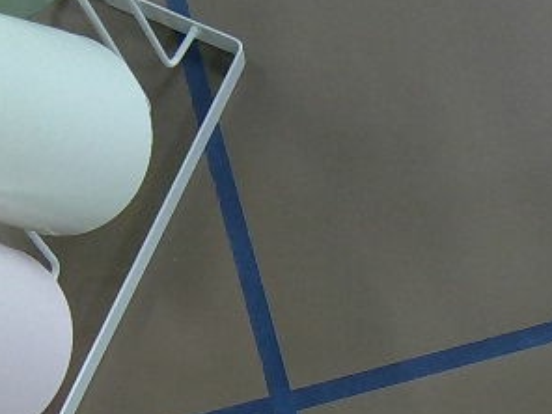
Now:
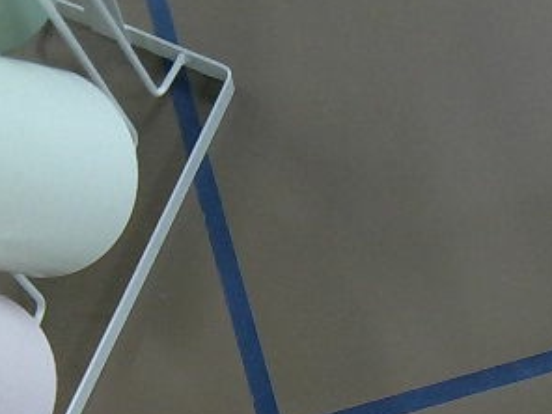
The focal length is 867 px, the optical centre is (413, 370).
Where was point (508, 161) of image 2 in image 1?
[513, 135]
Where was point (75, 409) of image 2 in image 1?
[90, 365]
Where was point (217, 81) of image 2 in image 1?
[228, 53]
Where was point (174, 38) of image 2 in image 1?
[186, 11]
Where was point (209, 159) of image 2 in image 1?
[221, 128]
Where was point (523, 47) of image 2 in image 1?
[530, 24]
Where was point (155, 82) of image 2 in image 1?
[168, 54]
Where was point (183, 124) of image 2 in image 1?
[195, 94]
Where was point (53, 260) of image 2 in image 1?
[69, 216]
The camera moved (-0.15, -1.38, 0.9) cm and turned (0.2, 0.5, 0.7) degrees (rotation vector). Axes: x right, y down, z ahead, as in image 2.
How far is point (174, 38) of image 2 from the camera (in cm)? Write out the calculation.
Match in image 1: (186, 11)
Lens distortion: small
Corrected for the turn = (186, 11) rotated by (-0.2, -0.5, -0.7) degrees = (174, 17)
Disparity in y = 17 - 38 = -21 px
Pixels from centre = 17 - 370 = -353 px
Depth = (focal length × move down - pixels from centre × move ahead) / disparity = (867 × (-1.38) - (-353) × 0.9) / (-21) = (-1196.46 - (-317.7)) / (-21) = -878.76 / (-21) = 41.8 cm
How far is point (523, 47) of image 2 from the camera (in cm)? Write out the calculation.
Match in image 1: (530, 24)
Lens distortion: small
Corrected for the turn = (530, 24) rotated by (-0.2, -0.5, -0.7) degrees = (518, 27)
Disparity in y = 27 - 47 = -20 px
Pixels from centre = 27 - 370 = -343 px
Depth = (focal length × move down - pixels from centre × move ahead) / disparity = (867 × (-1.38) - (-343) × 0.9) / (-20) = (-1196.46 - (-308.7)) / (-20) = -887.76 / (-20) = 44.4 cm
